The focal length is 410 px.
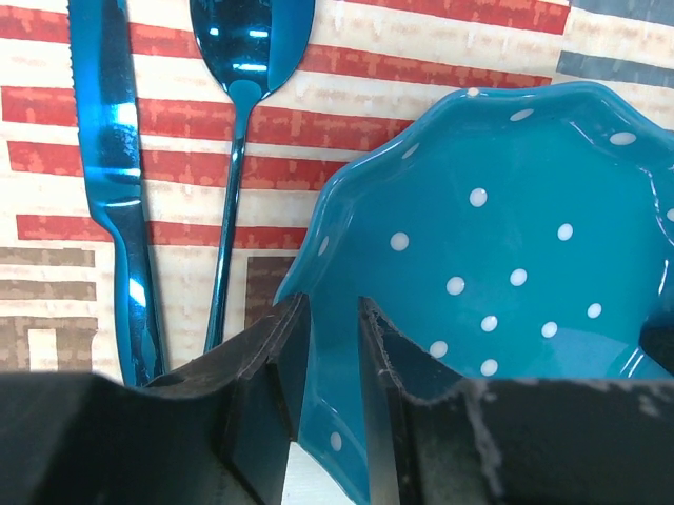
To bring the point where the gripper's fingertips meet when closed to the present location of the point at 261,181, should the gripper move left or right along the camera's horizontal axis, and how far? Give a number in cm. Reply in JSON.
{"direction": "left", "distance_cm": 2.6}

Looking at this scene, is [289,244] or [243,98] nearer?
[243,98]

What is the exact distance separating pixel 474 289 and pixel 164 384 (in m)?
0.140

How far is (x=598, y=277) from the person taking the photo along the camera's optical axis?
18.9 centimetres

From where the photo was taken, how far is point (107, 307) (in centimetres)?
16.3

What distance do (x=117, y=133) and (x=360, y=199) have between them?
9.0 centimetres

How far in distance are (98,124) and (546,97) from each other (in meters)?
0.158

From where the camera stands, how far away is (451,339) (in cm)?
18.5

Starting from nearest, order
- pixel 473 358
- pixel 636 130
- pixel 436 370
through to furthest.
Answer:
pixel 436 370 → pixel 636 130 → pixel 473 358

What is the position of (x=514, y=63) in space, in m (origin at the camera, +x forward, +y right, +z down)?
(0.162, 0.068, -0.076)

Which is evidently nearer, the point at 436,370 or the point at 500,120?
the point at 436,370

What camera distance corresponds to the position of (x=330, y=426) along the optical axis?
180mm

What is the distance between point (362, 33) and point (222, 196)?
80 mm

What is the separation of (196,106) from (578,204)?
0.161 m

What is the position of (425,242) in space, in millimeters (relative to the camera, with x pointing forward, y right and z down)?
(170, 35, -6)

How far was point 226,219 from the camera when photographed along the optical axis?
158mm

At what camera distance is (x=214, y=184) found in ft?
0.511

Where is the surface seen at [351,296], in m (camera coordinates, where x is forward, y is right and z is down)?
(0.170, 0.004, 0.016)

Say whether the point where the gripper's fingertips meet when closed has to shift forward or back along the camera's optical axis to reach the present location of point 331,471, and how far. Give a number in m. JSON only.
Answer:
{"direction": "forward", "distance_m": 0.022}

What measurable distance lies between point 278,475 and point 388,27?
5.95 inches

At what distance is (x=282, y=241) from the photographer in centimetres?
16.6

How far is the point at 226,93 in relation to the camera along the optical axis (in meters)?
0.146

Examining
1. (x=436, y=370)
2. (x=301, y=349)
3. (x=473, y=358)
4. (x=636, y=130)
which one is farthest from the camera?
(x=473, y=358)

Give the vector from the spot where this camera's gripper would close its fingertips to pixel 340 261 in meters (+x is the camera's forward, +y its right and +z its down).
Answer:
(0.015, 0.004, -0.014)

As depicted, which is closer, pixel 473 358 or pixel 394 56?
pixel 394 56

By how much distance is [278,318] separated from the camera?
11.7cm

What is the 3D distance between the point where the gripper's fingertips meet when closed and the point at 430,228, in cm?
5.3
